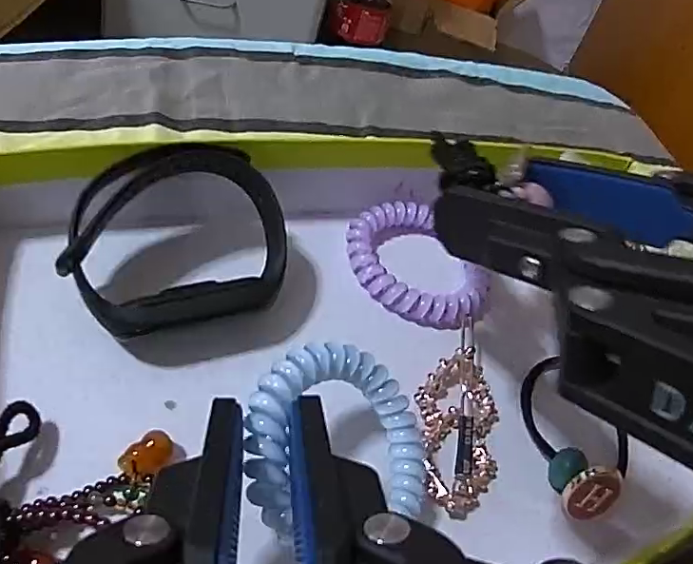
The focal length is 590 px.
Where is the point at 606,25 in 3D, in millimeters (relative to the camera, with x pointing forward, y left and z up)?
(1151, -611, 569)

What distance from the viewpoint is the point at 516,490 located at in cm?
16.7

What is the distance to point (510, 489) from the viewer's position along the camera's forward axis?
0.546ft

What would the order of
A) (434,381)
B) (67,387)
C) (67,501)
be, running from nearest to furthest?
(67,501), (67,387), (434,381)

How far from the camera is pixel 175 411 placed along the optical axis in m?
0.15

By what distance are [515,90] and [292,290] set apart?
20.8cm

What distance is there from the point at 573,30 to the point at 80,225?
1.44 meters

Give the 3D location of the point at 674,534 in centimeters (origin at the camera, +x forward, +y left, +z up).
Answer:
(13.9, -9.8, -7.2)

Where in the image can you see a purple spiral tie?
(414, 275)

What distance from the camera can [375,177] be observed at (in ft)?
0.68

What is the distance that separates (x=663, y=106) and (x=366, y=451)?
973mm

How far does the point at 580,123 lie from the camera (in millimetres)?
320

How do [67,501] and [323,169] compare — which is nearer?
[67,501]

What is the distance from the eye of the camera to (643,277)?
98 millimetres

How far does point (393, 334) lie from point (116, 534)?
0.409 feet

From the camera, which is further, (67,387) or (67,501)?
(67,387)

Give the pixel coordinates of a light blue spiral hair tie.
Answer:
(376,392)

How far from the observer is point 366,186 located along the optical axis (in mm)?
208

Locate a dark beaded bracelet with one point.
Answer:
(44, 512)

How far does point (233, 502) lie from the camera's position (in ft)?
0.29

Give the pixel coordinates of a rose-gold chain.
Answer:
(461, 437)

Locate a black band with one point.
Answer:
[175,257]
